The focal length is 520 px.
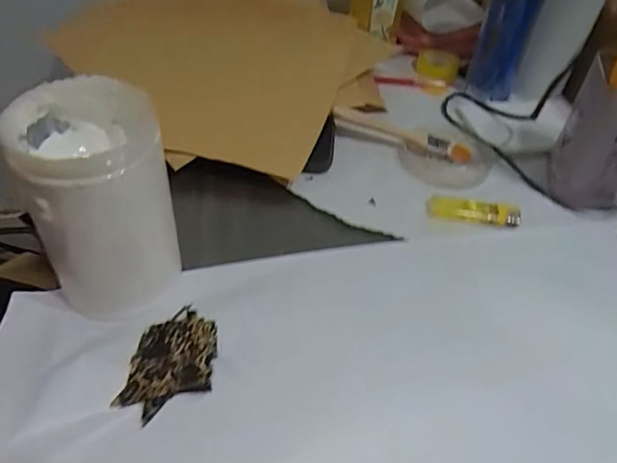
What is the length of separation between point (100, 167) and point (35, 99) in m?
0.071

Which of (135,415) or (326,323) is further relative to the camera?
(326,323)

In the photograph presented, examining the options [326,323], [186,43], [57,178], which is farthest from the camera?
[186,43]

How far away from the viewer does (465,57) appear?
636 mm

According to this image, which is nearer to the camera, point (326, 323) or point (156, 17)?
point (326, 323)

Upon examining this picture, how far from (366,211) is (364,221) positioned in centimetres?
1.1

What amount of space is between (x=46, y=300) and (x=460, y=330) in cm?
29.0

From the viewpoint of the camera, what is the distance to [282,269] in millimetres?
393

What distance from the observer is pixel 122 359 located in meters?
0.330

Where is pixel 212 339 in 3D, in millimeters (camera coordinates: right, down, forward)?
(-62, 70, 340)

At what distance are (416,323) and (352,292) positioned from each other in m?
0.049

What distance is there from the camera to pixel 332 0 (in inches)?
28.70

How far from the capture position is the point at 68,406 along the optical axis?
31.2 cm

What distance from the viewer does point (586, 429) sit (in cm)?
33.4

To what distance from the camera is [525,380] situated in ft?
1.139

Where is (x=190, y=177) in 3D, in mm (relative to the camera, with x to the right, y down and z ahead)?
(-107, -49, 477)

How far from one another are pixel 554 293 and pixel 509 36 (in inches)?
11.72

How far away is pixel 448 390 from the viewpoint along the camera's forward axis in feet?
1.129

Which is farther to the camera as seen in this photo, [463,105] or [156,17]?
[156,17]

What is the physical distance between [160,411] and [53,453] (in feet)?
0.198

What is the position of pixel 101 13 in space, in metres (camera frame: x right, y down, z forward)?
(-0.283, -0.298, 0.707)

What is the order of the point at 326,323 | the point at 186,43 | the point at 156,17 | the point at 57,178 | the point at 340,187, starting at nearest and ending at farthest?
the point at 57,178, the point at 326,323, the point at 340,187, the point at 156,17, the point at 186,43

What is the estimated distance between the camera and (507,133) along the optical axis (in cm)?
53.2
